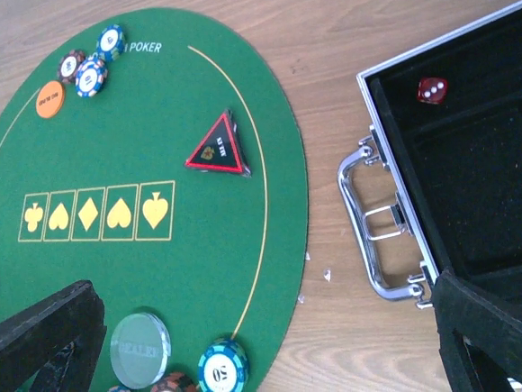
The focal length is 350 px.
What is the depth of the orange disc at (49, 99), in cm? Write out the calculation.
Physical span ≈ 4.8 cm
Endpoints: (43, 117), (57, 81)
Apparent span = √((57 - 43)² + (117 - 81)²) = 39 px
Depth = focal length · physical span / apparent span = 350 · 4.8 / 39 = 43.1 cm
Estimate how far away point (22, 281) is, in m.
0.392
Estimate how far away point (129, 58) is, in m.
0.398
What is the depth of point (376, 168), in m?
0.262
